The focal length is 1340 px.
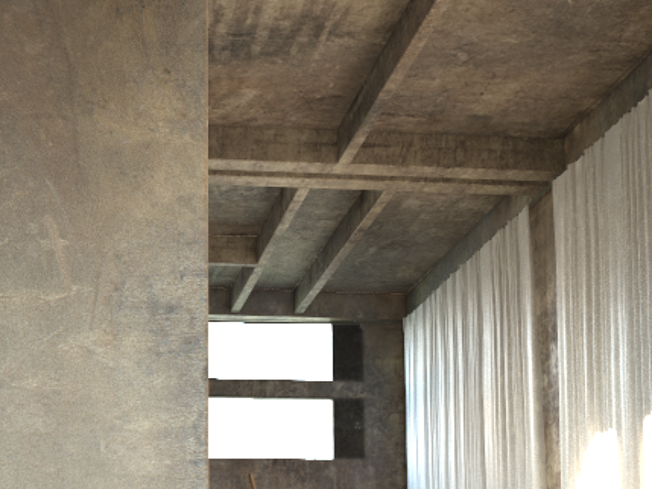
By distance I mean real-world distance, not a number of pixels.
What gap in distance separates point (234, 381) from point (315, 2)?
1365 centimetres

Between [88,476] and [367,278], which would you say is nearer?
[88,476]

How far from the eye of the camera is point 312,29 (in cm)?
1833

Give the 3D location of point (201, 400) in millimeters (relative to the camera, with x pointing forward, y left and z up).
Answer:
(5526, 511, -634)

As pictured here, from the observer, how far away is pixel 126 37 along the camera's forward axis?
19.4 ft

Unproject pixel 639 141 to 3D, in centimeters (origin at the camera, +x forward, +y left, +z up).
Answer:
(1914, -415, 129)

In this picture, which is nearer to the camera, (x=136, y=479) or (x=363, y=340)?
(x=136, y=479)

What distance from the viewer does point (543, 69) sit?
19802 mm

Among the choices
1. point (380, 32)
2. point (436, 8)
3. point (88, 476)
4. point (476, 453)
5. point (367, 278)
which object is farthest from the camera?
point (367, 278)

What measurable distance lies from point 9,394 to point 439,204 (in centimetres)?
2004

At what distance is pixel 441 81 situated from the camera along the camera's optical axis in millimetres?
20033

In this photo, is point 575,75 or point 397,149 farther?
point 397,149

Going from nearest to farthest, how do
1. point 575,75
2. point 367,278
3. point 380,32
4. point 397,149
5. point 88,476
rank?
1. point 88,476
2. point 380,32
3. point 575,75
4. point 397,149
5. point 367,278

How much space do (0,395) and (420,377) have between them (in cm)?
2371

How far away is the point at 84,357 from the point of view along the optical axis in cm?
548

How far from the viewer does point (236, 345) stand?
58.7 meters

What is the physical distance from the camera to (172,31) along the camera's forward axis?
5975mm

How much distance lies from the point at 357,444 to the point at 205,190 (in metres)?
24.6

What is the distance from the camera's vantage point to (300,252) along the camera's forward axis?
2764cm

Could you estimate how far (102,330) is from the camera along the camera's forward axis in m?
5.53

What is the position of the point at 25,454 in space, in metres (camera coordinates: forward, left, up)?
(5.31, 1.22, -0.83)

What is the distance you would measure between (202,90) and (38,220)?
911mm

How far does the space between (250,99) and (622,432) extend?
716cm
